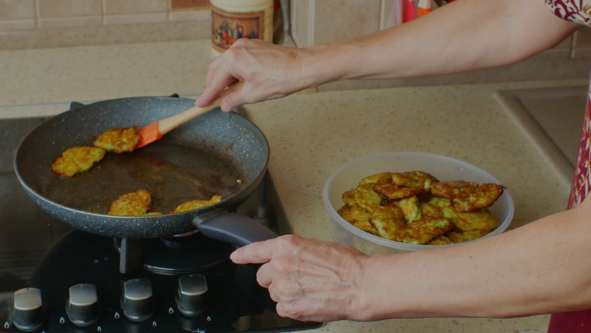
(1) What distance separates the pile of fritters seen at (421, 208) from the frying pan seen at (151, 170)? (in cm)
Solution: 31.5
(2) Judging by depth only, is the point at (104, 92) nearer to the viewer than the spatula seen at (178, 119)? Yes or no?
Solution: No
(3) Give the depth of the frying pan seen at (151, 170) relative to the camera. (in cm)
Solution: 104.9
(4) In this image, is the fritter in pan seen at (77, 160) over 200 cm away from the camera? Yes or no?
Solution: No
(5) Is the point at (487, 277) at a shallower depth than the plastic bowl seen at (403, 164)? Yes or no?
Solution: Yes
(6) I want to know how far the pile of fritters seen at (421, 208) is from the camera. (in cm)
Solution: 93.8
